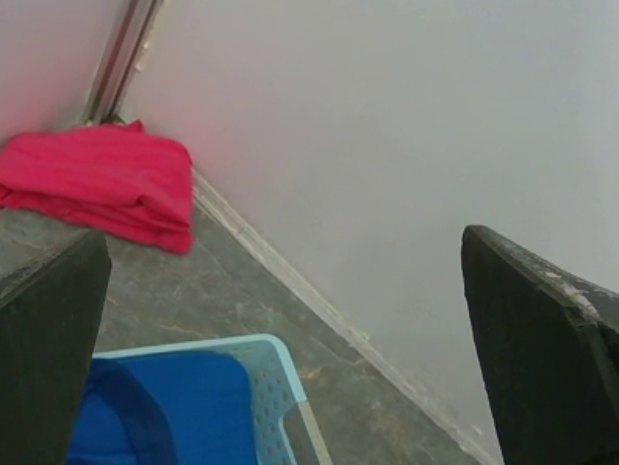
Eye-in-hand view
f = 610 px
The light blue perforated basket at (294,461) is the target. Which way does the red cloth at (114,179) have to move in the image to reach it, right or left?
right
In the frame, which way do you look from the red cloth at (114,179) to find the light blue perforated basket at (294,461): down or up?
down
